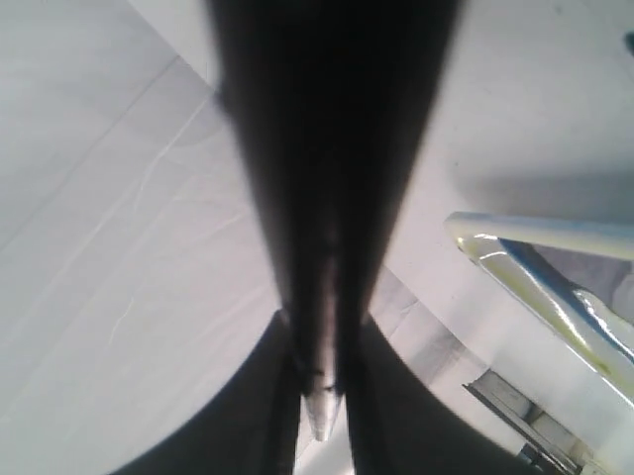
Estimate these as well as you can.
Question: How far are the point at x=423, y=340 and the point at x=488, y=191 from each other (metres)? Digits only.
Answer: 0.898

Question: How far are the point at x=201, y=131 and the point at x=61, y=340 from each other (metres)? Digits only.
Answer: 0.268

Question: How far are the point at x=589, y=83 and the point at x=440, y=274 from each other (metres)? Digits only.
Answer: 0.317

Question: Guess how far the point at x=134, y=390 is from the lens. Give it in metres. Digits only.
Answer: 0.607

Question: Is the point at x=488, y=191 out past 0.2m from the camera?
Answer: nope

Question: Which lies at the greater depth: the point at x=423, y=340 or the point at x=201, y=131?
Answer: point at x=423, y=340

Question: Now determine: the point at x=61, y=340 or the point at x=440, y=274, which is farther from the camera?
Answer: point at x=61, y=340

